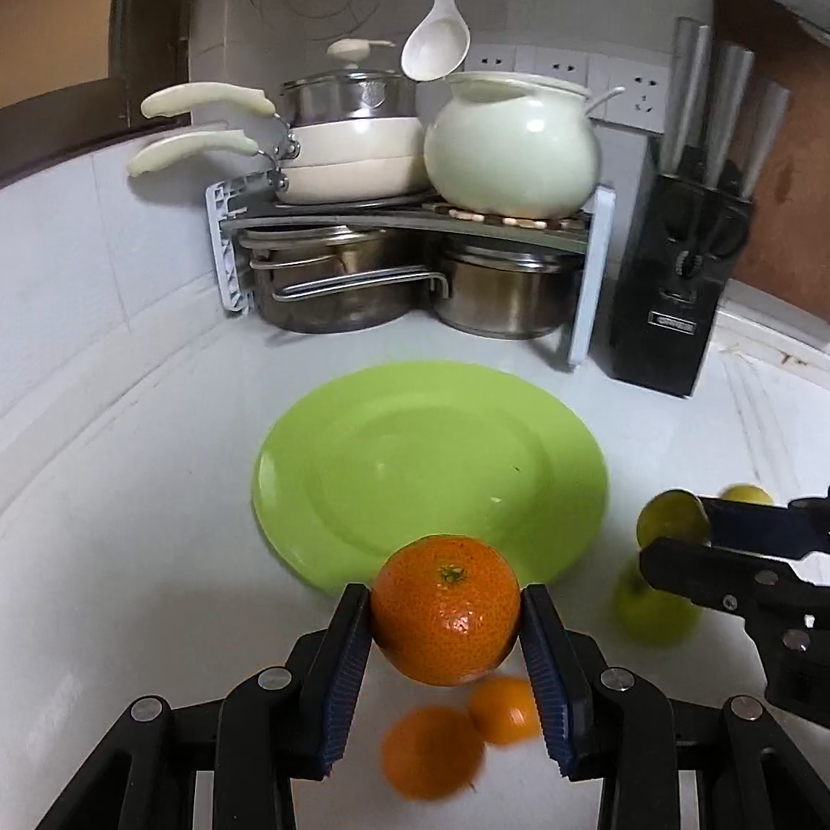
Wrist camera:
I need the actual distance from the small orange seen at [504, 714] to the green plate seen at [387, 456], not the on-screen one.
a. 2cm b. 19cm c. 9cm d. 4cm
b. 19cm
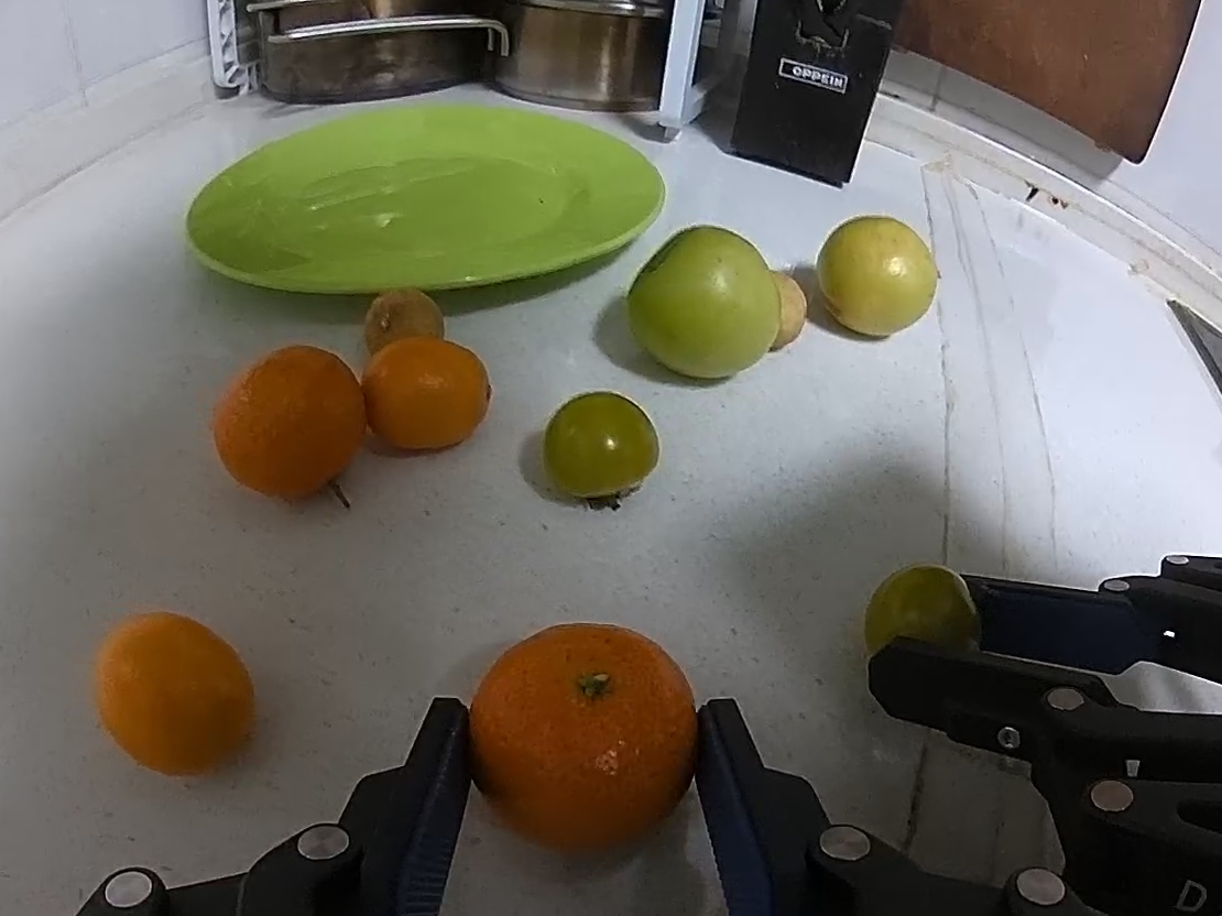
I need the actual distance from the small orange seen at [427, 390] to the orange fruit seen at [580, 722], not the on-screen one.
a. 10cm b. 21cm
a. 10cm
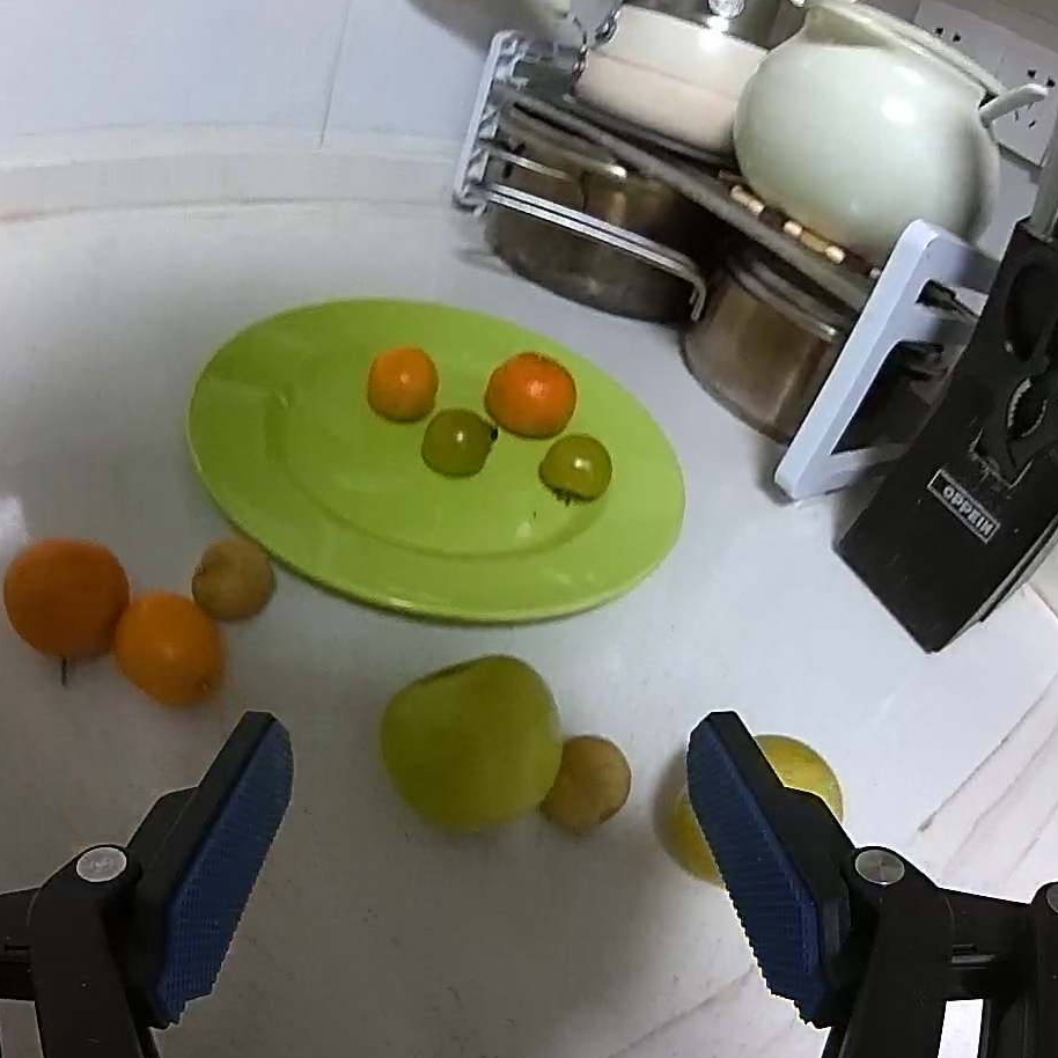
I need the actual distance from the green fruit seen at [469, 736] to the green plate seen at [335, 486], not the on-screen one.
a. 7cm b. 14cm
b. 14cm
